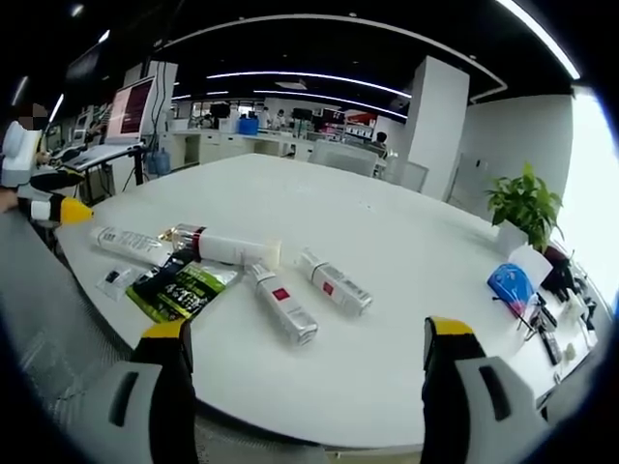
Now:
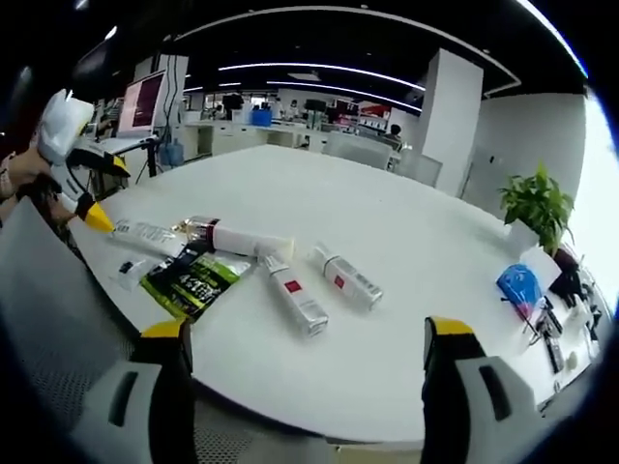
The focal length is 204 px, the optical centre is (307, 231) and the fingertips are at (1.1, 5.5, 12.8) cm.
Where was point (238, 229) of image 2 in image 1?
[224, 236]
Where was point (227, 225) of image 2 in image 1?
[213, 233]
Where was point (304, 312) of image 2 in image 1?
[292, 320]
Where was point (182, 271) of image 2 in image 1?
[168, 280]
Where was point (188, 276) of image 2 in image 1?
[174, 286]
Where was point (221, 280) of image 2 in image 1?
[208, 290]
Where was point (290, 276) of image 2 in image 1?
[278, 284]
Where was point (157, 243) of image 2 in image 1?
[142, 251]
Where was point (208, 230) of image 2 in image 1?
[194, 239]
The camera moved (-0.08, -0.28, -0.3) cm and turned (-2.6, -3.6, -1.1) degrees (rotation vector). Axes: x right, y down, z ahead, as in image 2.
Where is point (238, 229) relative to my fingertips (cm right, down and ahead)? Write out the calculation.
Same point in image 1: (224, 236)
Lens distortion: small
With the camera's turn undone = (224, 236) rotated by (2.6, 3.6, 1.1) degrees = (239, 225)
Disparity in y = 225 − 229 = -4 px, too small to triangulate
Depth ≈ 27.5 cm
Right of the camera ≈ -9.7 cm
Down from the camera ≈ -0.3 cm
From the fingertips = (right, down, depth) − fingertips = (-9.7, -0.3, 27.5) − (1.1, 5.5, 12.8) = (-10.8, -5.8, 14.7) cm
Between the fingers? no
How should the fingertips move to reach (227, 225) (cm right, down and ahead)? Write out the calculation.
Same point in image 1: (213, 233)
Lens distortion: small
With the camera's turn undone = (213, 233) rotated by (2.6, 3.6, 1.1) degrees = (228, 222)
Disparity in y = 222 − 225 = -3 px, too small to triangulate
Depth ≈ 28.0 cm
Right of the camera ≈ -11.6 cm
Down from the camera ≈ -0.9 cm
From the fingertips = (right, down, depth) − fingertips = (-11.6, -0.9, 28.0) − (1.1, 5.5, 12.8) = (-12.7, -6.4, 15.2) cm
Between the fingers? no
